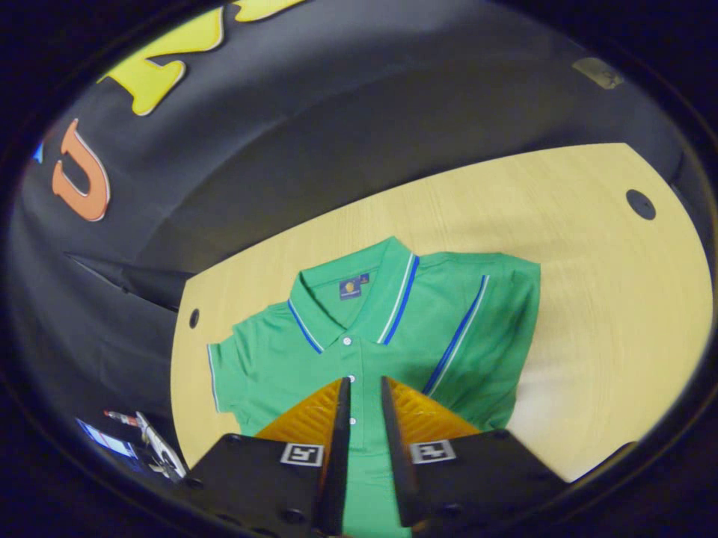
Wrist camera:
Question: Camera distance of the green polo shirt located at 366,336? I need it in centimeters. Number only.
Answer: 23.8

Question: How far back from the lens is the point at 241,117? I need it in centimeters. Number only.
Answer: 19.8

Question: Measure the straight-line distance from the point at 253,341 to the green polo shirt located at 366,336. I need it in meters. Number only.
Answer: 0.189

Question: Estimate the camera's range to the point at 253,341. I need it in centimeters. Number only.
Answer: 31.7

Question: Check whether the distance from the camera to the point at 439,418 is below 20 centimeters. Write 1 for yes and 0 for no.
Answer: 1

